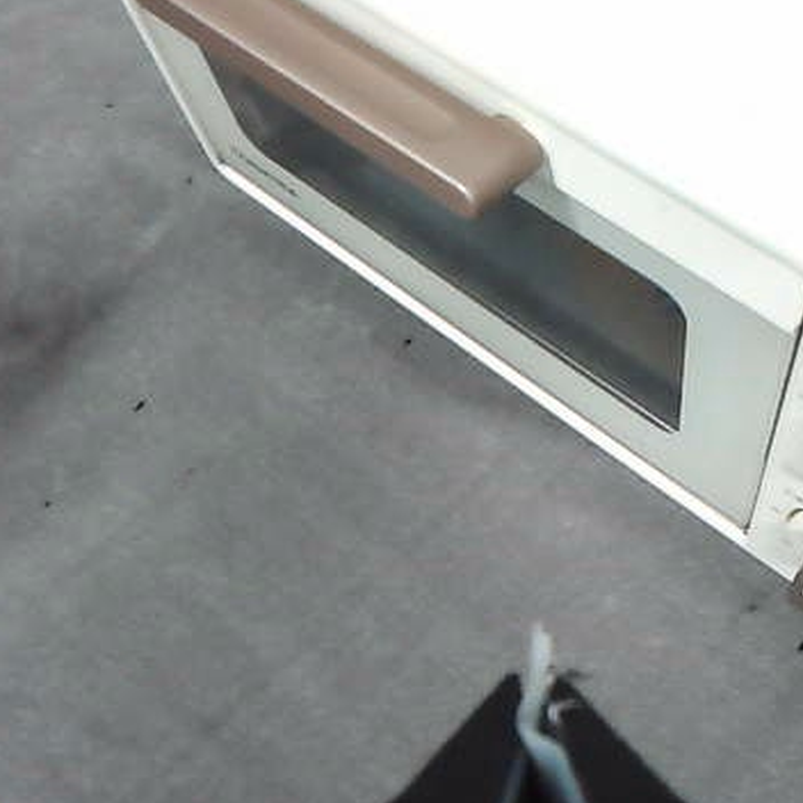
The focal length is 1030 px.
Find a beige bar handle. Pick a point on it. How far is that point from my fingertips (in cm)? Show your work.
Where the fingertips would meet: pixel (537, 699), depth ≈ 13.4 cm
Beige bar handle: pixel (466, 156), depth ≈ 25.4 cm
Ahead = object depth - fingertip depth = 25.4 - 13.4 = 12.0 cm
Right of the fingertips ≈ -1.8 cm
Down from the fingertips ≈ -11.1 cm
Distance = √(ahead² + right² + down²) = √(12.0² + (-1.8)² + (-11.1)²) = 16.4 cm
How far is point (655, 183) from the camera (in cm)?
24.0
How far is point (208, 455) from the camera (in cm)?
44.5
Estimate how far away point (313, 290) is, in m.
0.474
